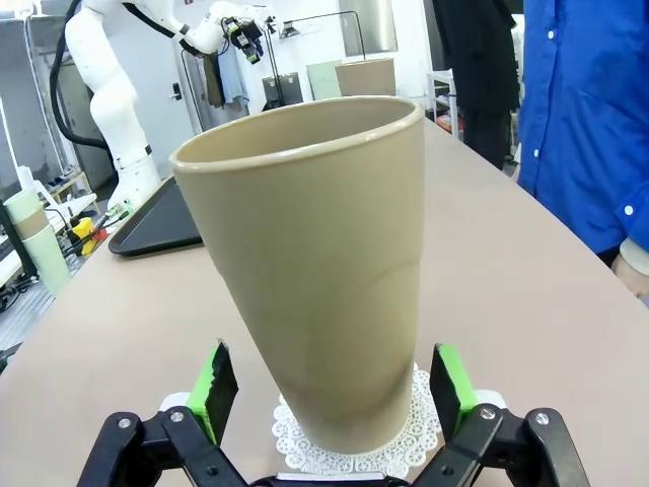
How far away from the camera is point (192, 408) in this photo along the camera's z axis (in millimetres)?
97

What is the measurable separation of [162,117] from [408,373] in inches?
170.20

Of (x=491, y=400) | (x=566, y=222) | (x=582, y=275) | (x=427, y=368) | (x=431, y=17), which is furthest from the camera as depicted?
(x=431, y=17)

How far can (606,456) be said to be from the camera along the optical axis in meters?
0.13

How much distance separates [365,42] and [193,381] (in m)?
4.13

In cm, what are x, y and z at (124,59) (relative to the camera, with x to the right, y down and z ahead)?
(-227.9, -218.9, 330.6)

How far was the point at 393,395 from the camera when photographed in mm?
149

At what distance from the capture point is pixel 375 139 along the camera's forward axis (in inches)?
3.36

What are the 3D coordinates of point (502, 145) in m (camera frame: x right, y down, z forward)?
(1.209, -0.746, 2.274)

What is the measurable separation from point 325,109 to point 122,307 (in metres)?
0.30

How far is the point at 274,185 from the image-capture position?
0.08 m

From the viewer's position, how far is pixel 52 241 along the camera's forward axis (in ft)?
2.12

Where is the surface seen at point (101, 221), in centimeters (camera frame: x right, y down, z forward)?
(-59.6, -8.6, 85.2)

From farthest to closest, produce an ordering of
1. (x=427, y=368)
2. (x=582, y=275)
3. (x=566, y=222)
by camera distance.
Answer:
(x=566, y=222)
(x=582, y=275)
(x=427, y=368)

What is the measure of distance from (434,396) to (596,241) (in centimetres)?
50.0

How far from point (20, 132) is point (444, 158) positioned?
12.429ft

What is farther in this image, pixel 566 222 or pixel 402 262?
pixel 566 222

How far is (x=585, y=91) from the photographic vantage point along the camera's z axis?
39.8cm

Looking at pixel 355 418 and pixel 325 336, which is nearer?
pixel 325 336

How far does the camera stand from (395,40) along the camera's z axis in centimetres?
356.8

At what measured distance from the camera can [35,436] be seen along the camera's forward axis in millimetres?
196

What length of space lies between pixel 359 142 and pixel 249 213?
0.104ft
